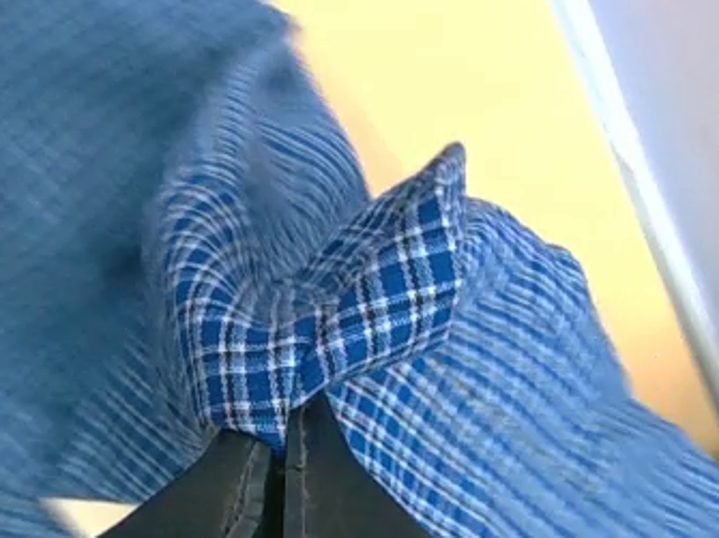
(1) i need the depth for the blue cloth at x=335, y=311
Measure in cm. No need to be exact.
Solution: Around 13 centimeters.
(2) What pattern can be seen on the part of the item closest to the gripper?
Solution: It has a checked pattern of white lines crossing on blue.
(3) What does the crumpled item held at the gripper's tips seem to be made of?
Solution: Woven fabric
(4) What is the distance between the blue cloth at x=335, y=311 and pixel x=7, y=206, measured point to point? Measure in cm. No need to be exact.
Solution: Around 21 centimeters.
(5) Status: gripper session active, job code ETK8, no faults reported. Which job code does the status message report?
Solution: ETK8
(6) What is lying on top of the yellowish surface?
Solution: A blue piece of cloth is lying on the yellowish surface.
